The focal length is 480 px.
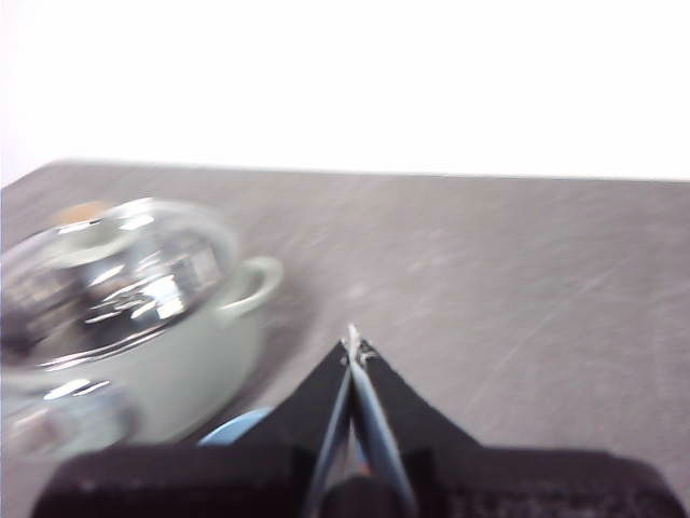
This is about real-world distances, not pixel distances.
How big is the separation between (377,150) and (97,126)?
1.840ft

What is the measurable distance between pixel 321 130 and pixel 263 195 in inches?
6.14

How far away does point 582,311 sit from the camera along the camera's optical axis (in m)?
0.530

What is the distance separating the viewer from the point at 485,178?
79.2 cm

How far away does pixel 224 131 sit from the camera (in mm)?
896

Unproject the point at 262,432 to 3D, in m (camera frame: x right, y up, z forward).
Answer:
(-0.015, -0.029, 0.082)

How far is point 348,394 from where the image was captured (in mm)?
112

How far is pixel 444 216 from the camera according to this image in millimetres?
708

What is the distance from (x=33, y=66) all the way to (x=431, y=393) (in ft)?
3.087

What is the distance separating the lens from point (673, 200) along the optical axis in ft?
2.266

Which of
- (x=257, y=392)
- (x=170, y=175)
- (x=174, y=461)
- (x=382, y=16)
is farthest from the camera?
(x=170, y=175)

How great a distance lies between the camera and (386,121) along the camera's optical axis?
31.72 inches

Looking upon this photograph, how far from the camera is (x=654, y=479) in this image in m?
0.056

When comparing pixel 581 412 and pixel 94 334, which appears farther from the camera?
pixel 94 334

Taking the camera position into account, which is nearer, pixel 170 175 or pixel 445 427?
pixel 445 427

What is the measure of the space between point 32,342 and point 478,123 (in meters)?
0.655

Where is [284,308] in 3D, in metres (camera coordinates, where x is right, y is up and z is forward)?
(-0.083, -0.060, 0.578)

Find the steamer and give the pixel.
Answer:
(140,323)
